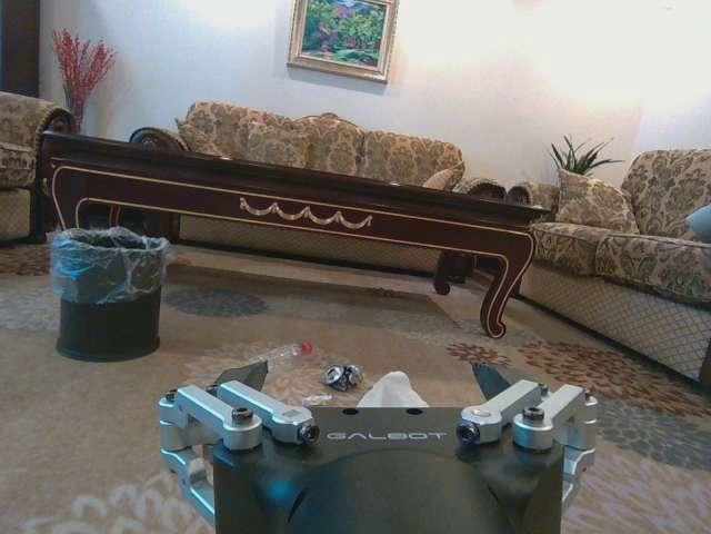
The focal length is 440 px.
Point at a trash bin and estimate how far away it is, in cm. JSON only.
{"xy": [107, 272], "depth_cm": 94.2}
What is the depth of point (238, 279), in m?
1.976
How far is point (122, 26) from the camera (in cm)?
319.1
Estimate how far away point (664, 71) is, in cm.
347.2
